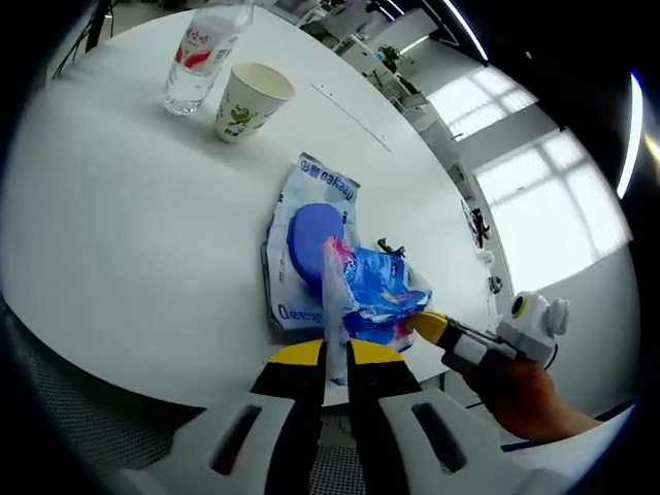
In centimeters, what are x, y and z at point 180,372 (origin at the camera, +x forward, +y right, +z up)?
(11.0, -11.6, -9.5)

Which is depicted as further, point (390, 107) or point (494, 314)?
point (494, 314)

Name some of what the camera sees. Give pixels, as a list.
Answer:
- round white desk [124, 237]
- dark mesh chair seat [72, 423]

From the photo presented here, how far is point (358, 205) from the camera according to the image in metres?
0.343

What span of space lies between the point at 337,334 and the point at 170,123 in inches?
10.36

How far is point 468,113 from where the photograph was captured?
109.00 inches

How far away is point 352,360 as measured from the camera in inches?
3.41

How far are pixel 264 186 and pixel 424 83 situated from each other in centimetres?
551.1

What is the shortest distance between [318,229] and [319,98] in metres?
0.341

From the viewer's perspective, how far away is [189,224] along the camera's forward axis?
0.155 metres

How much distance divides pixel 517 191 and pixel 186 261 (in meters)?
3.030

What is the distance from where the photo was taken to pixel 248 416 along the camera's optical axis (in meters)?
0.051

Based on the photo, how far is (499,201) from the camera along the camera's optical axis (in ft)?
6.935

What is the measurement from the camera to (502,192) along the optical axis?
6.890ft

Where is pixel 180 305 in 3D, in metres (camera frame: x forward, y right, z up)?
(0.131, -0.119, -0.046)

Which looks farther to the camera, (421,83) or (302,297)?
(421,83)

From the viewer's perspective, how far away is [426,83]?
3664mm

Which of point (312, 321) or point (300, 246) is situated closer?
point (312, 321)
